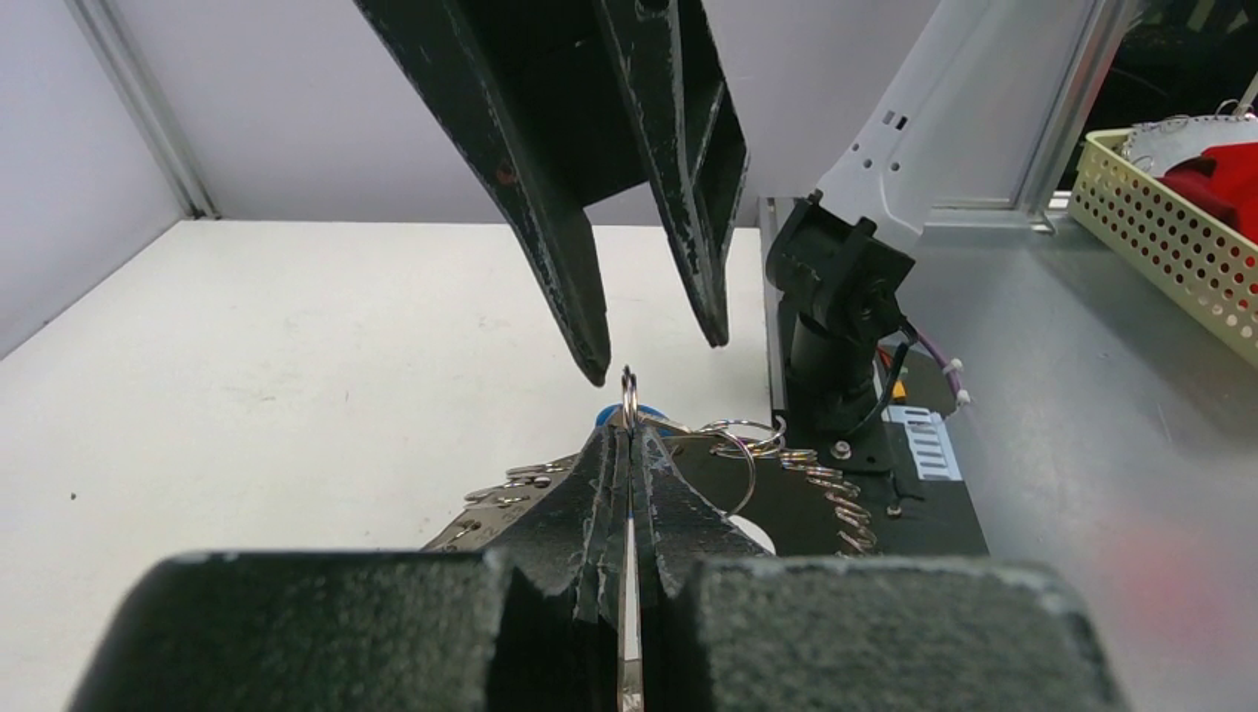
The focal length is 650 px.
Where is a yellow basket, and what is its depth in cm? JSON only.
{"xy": [1186, 251], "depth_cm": 55.1}
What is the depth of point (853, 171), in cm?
40.6
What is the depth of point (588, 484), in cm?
10.5
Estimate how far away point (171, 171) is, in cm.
77.6
